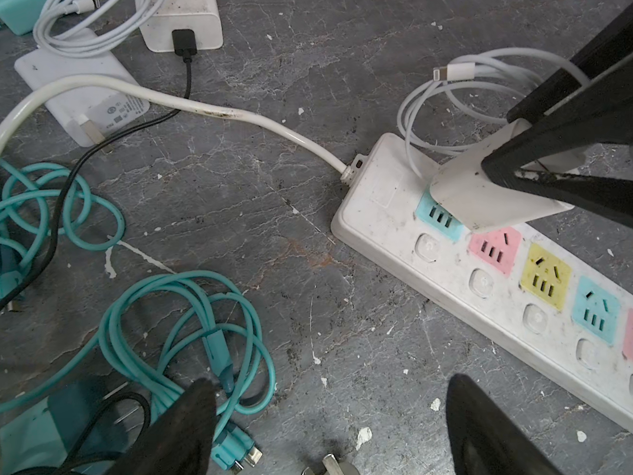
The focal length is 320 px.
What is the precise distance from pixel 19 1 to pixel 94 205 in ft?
0.451

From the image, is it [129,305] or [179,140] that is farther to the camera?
[179,140]

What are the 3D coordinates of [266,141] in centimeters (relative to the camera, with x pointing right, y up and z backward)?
(-3.7, 6.8, -24.1)

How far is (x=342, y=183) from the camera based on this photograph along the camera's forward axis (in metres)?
0.230

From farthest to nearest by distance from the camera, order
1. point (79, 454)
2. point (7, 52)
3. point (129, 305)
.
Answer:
1. point (7, 52)
2. point (129, 305)
3. point (79, 454)

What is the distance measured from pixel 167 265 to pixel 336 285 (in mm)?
110

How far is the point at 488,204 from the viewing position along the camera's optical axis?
16.7cm

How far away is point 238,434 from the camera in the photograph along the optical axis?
0.192 m

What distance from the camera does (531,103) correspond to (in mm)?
136

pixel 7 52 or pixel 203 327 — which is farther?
pixel 7 52

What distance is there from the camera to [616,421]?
0.746 feet

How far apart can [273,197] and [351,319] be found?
0.315 feet

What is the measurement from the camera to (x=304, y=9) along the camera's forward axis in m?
0.278

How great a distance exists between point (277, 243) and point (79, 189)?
129 mm

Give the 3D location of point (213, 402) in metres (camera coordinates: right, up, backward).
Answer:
(-0.030, -0.044, -0.098)

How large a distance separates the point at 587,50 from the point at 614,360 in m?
0.198

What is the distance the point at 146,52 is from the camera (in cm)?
24.5

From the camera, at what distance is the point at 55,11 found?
214 millimetres

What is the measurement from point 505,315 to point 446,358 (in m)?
0.049

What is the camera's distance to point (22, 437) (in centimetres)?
15.9

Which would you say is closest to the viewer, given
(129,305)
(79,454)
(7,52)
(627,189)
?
(627,189)

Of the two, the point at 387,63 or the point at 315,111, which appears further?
the point at 387,63

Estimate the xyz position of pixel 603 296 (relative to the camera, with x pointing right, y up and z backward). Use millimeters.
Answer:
(205, -39, -222)
